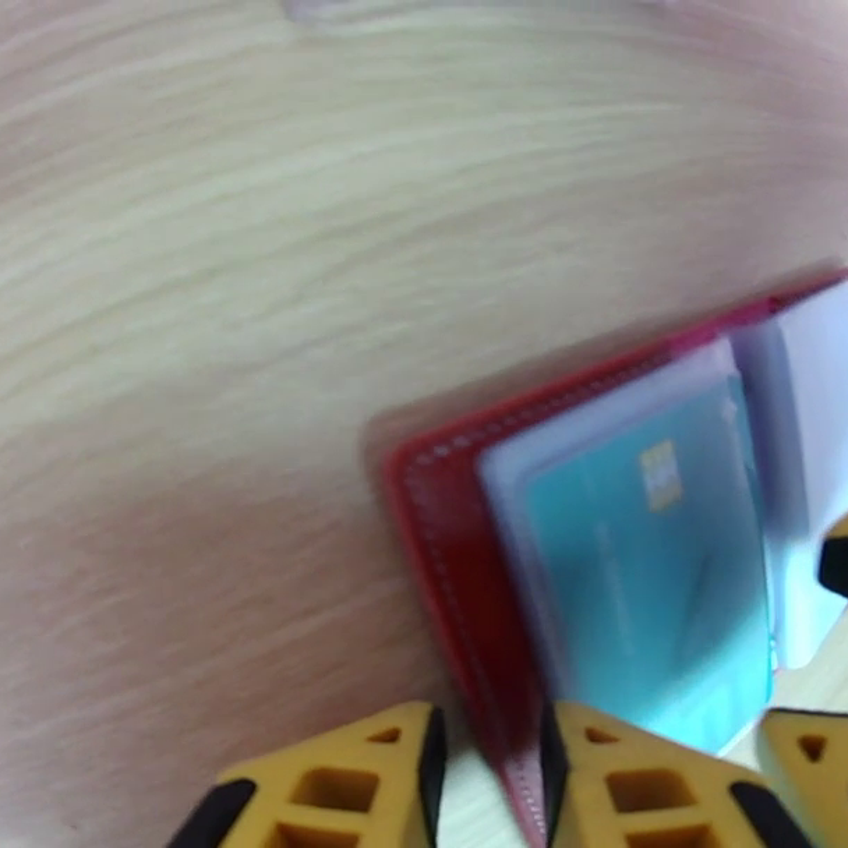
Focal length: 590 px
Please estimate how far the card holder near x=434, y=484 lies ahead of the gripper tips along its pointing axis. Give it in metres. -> 0.014 metres.
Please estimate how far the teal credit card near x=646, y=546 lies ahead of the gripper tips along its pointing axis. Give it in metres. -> 0.020 metres.
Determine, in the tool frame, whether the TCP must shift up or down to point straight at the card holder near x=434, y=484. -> Up.
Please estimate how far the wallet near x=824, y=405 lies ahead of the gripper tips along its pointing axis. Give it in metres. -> 0.059 metres.
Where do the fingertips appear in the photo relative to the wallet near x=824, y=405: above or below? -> Below.
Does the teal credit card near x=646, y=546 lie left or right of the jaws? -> Right.
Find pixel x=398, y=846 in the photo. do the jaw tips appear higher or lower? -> Higher.
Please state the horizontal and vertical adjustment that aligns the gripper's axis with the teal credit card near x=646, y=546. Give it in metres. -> Right by 0.026 metres and up by 0.022 metres.
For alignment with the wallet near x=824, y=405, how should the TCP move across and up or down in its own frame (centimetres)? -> Right by 8.4 centimetres and up by 3.2 centimetres.
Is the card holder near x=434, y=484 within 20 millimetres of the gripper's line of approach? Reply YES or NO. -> NO.
